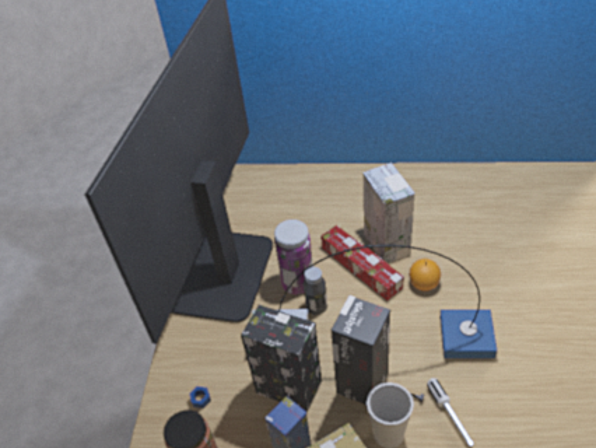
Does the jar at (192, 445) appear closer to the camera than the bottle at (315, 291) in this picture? Yes.
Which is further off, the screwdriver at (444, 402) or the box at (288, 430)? The screwdriver is the farther one.
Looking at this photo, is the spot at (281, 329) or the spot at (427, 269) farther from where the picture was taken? The spot at (427, 269) is the more distant one.
